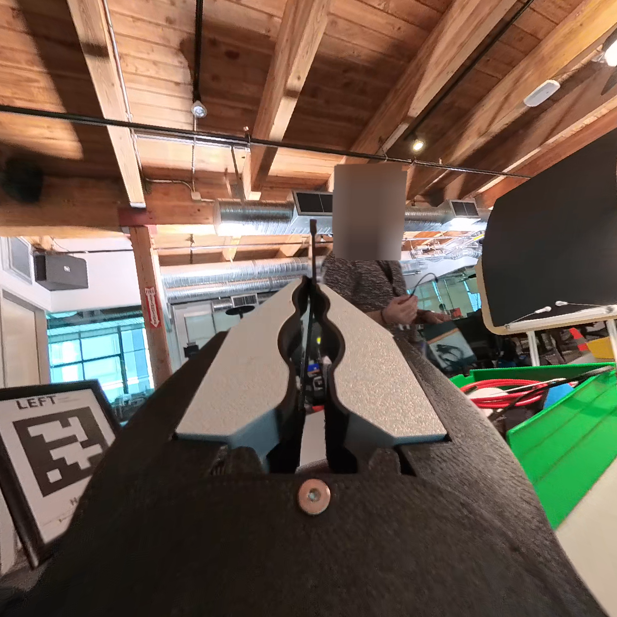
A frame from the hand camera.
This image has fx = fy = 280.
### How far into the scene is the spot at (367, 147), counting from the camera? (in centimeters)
Close to 315.0 cm.

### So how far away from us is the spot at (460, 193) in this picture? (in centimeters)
Maybe 476.6 cm.

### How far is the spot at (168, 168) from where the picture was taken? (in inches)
Around 124.1 in.

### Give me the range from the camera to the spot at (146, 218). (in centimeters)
About 315.6 cm from the camera.

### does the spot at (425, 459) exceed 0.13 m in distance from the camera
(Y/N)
N

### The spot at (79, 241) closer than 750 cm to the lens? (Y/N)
Y

